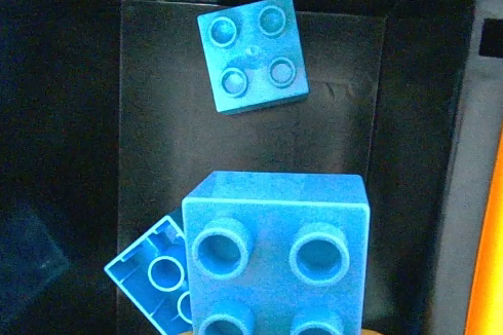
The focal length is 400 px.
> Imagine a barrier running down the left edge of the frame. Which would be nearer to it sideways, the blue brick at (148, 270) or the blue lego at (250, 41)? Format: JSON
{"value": "the blue brick"}
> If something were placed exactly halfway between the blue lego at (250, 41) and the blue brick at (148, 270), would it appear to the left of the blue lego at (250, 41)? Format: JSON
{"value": "yes"}
